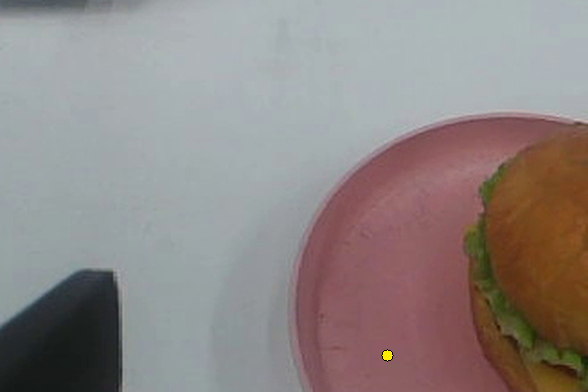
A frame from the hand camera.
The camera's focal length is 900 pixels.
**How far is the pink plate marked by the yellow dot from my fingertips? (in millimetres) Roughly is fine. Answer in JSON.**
{"answer_mm": 270}

